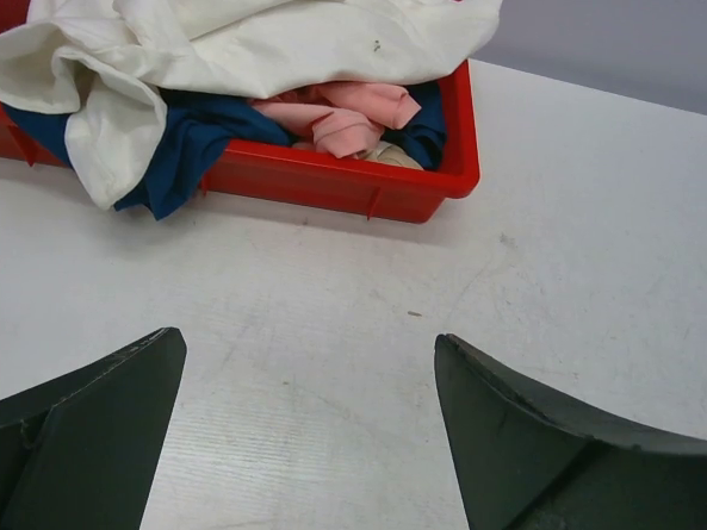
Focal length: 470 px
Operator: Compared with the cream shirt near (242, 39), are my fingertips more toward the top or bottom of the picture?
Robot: bottom
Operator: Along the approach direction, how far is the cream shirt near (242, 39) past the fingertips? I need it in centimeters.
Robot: 27.7 cm
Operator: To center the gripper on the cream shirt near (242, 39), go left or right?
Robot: left
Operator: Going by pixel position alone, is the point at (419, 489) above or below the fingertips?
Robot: below
